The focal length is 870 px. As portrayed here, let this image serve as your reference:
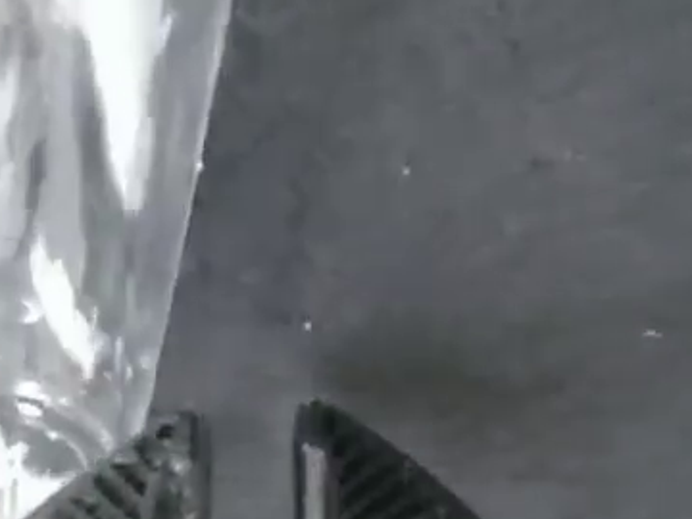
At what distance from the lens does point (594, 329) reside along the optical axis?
0.135 metres

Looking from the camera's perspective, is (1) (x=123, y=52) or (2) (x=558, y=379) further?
(2) (x=558, y=379)

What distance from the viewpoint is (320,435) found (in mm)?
123

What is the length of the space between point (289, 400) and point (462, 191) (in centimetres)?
4.6

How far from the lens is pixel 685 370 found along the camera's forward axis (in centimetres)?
13.8

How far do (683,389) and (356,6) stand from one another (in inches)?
3.03

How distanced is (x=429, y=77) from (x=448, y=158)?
1.2cm

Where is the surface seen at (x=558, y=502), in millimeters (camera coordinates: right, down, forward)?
(37, 42, 152)

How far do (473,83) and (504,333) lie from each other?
40mm

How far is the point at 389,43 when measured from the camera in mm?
116

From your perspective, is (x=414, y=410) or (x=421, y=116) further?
(x=414, y=410)

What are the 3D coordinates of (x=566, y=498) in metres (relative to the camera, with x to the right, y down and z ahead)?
(0.038, 0.041, 0.151)

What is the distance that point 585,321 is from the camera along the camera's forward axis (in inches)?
5.29

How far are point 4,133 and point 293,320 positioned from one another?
51 mm

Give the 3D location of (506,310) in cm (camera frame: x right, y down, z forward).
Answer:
(2.4, 0.8, 13.4)

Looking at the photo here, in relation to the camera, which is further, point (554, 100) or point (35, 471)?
point (35, 471)

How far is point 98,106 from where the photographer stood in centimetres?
11.9

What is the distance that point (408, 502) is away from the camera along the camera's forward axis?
108mm

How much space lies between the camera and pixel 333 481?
11.4 centimetres

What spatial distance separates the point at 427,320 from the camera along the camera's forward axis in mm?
136

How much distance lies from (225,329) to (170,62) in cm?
4.4
